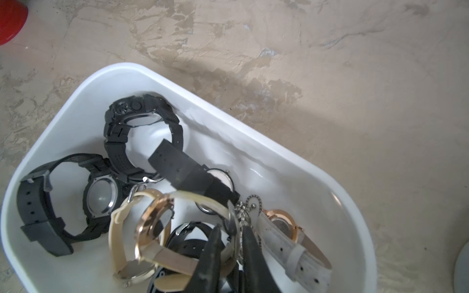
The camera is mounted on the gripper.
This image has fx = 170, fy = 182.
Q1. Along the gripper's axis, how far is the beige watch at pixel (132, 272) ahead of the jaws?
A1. 0.019 m

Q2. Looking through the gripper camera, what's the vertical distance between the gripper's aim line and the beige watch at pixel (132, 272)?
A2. down 0.069 m

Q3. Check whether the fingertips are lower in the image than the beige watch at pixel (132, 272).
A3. no

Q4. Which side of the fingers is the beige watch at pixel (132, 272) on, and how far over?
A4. left 0.088 m

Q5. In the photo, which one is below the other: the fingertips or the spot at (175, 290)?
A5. the spot at (175, 290)

